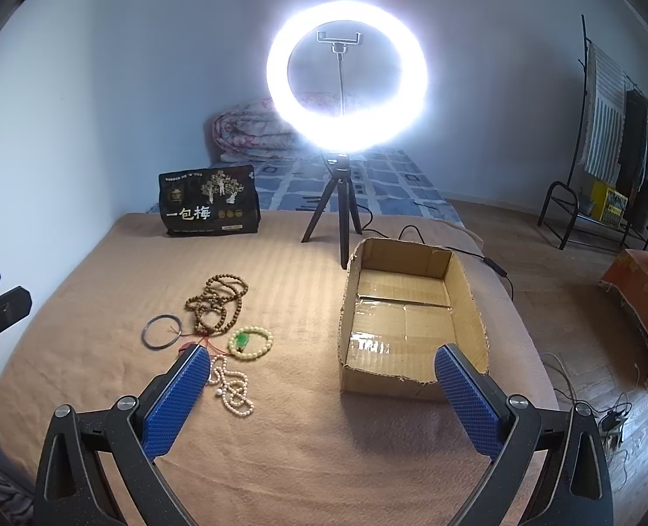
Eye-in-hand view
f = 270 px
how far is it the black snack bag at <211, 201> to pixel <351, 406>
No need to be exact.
roughly 50 centimetres
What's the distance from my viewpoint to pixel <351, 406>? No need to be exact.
roughly 27 centimetres
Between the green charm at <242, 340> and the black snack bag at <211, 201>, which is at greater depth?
the black snack bag
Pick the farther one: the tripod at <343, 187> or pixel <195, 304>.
the tripod at <343, 187>
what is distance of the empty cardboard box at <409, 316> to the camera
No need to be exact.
roughly 38 centimetres
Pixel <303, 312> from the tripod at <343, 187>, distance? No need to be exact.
roughly 23 centimetres
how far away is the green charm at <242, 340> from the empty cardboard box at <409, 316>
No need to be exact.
roughly 25 centimetres
